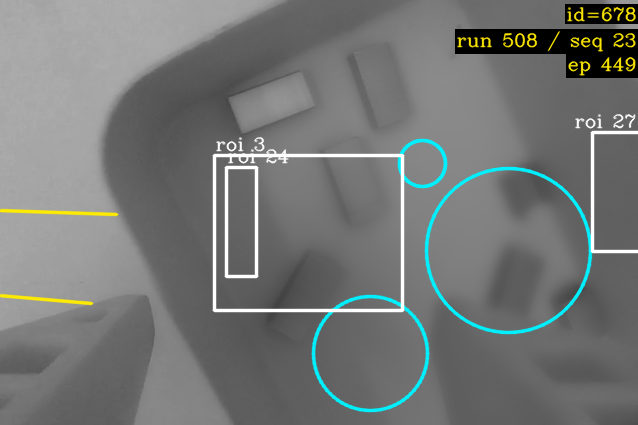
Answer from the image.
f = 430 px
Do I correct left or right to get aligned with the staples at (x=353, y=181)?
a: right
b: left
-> a: right
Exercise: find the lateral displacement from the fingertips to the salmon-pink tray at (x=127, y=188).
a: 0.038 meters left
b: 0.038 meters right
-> a: 0.038 meters left
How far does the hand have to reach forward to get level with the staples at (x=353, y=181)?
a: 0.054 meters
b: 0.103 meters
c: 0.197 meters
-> a: 0.054 meters
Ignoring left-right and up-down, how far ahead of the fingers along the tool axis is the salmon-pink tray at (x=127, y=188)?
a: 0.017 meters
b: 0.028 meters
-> a: 0.017 meters
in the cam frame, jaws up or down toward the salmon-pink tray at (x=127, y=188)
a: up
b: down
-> a: up
